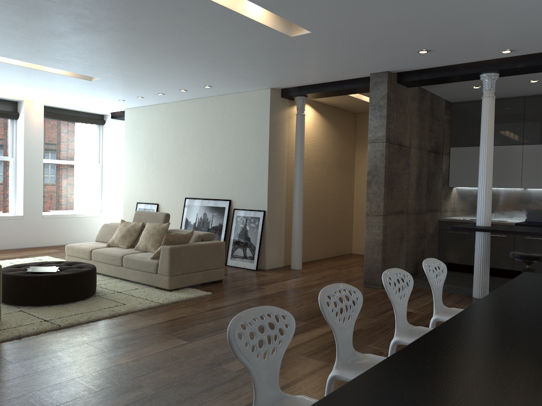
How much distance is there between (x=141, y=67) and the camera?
6548mm

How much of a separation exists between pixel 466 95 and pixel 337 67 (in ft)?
9.41

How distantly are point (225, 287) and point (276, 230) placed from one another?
1871 millimetres

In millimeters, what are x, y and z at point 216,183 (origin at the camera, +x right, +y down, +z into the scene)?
(-986, -348, 8452)

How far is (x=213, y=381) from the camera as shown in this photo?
327 cm

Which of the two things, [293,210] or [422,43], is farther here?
[293,210]

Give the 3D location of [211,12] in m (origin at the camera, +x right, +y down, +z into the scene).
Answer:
(-0.56, -1.80, 4.42)

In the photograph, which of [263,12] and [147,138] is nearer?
[263,12]

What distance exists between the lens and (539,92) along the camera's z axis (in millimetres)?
7453

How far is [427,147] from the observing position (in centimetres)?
767

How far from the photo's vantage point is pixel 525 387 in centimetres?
152

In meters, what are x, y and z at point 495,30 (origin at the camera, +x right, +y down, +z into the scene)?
(2.26, -1.73, 4.71)

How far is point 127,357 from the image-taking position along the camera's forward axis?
3684 mm

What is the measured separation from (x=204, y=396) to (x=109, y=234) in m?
5.19

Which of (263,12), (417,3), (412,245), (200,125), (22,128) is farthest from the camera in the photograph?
(22,128)

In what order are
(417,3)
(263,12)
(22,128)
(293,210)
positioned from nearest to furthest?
(417,3) < (263,12) < (293,210) < (22,128)

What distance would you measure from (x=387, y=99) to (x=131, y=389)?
4921 mm

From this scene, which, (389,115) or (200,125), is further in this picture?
(200,125)

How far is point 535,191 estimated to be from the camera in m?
8.00

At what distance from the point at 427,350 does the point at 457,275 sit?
6395 mm

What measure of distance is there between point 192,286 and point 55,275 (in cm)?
182

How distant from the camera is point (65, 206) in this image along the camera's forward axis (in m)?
10.6

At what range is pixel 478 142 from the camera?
324 inches
